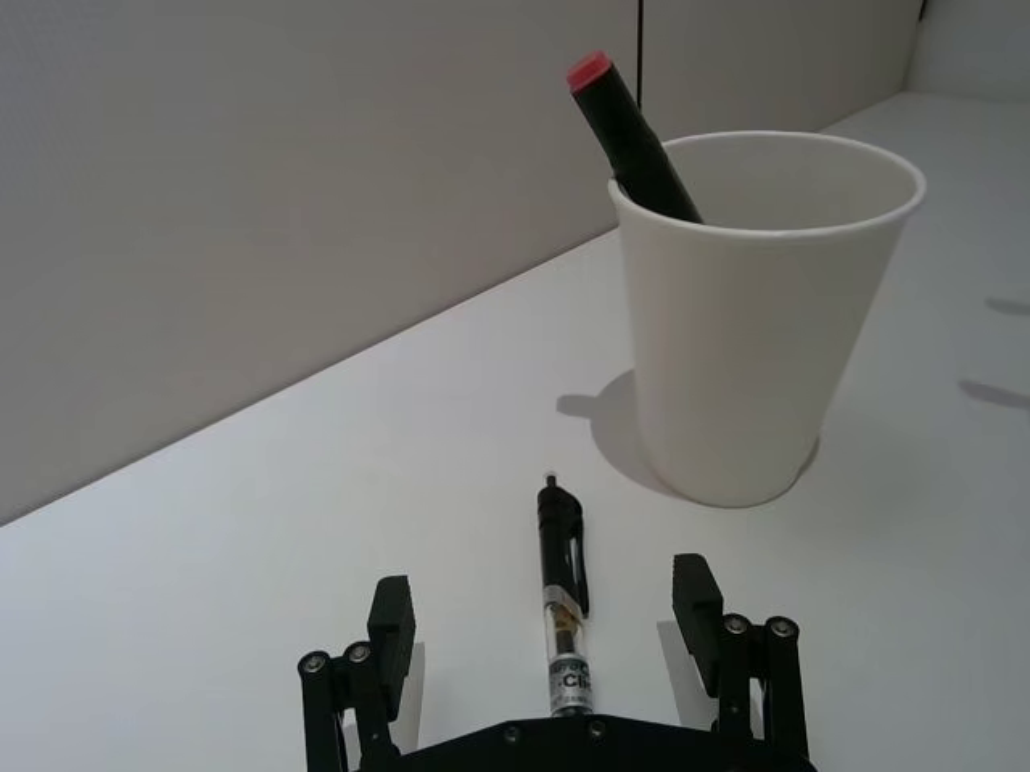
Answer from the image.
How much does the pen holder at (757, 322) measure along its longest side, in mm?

125 mm

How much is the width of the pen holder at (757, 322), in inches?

3.0 in

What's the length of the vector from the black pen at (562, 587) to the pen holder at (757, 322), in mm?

98 mm

